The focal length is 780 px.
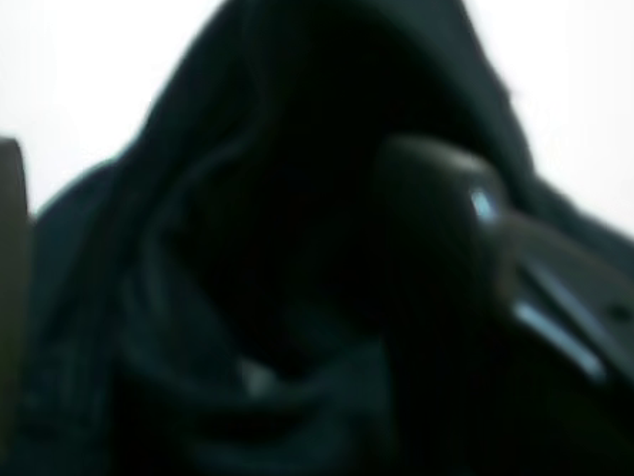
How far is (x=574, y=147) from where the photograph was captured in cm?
25.9

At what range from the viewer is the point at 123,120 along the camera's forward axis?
0.236 m

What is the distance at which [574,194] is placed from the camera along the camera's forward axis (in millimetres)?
252

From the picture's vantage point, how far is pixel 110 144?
0.761ft

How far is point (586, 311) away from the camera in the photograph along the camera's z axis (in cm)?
7.8

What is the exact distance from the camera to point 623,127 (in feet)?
0.869
